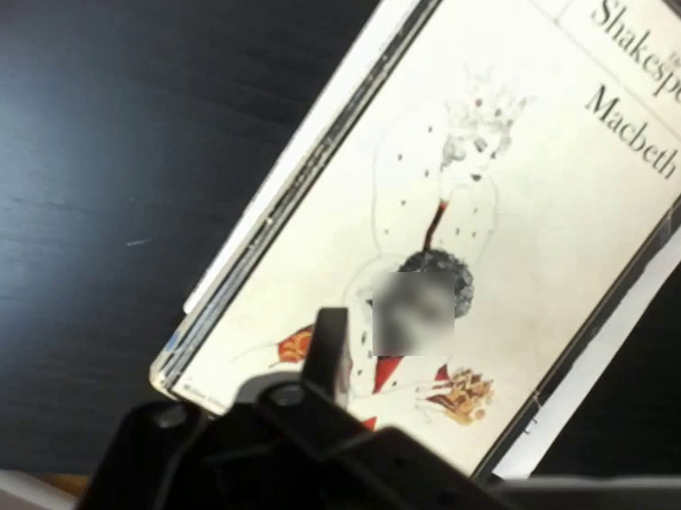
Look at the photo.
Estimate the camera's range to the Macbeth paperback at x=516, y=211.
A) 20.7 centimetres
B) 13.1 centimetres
A

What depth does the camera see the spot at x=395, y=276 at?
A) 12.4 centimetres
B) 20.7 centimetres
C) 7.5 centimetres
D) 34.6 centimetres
B

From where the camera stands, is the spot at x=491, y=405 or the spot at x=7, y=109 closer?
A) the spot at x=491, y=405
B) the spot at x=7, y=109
B

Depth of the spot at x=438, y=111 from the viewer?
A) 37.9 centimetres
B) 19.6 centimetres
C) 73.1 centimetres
B

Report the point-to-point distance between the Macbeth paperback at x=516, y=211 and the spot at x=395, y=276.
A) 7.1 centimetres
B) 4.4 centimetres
B

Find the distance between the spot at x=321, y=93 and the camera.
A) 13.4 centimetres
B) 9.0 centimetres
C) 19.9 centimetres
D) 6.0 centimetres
C

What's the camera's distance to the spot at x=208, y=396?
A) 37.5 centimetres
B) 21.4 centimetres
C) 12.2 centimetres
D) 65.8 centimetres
B

